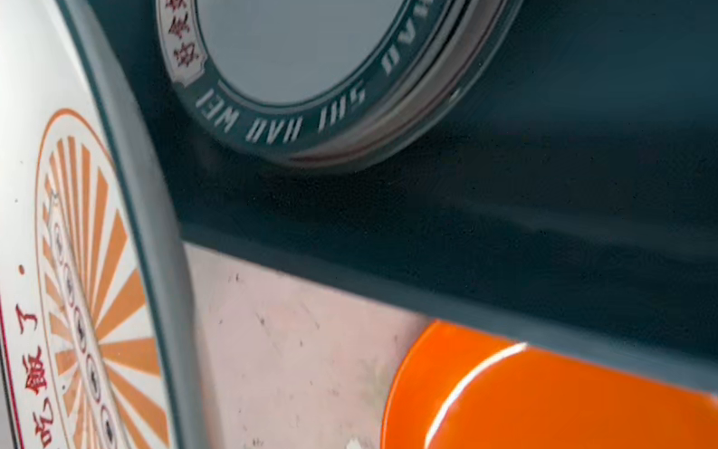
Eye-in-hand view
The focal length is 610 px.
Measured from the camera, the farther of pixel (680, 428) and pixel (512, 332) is pixel (680, 428).
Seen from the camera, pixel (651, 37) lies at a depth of 227 mm.
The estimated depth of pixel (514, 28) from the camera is 249 mm.
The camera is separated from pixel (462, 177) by 261 mm.
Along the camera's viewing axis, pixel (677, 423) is 229 mm out.
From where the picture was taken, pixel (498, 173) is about 254 mm away.
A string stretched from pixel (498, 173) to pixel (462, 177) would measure 14 mm.
